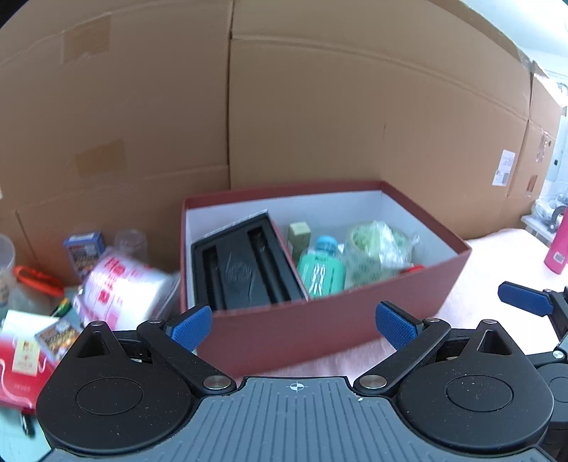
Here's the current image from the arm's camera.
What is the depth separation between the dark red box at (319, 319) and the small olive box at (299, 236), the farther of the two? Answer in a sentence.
The gap is 106 mm.
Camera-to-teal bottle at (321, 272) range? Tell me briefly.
Approximately 279 mm.
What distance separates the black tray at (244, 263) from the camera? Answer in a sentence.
I'd say 243 mm.
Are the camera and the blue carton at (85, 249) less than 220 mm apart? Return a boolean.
False
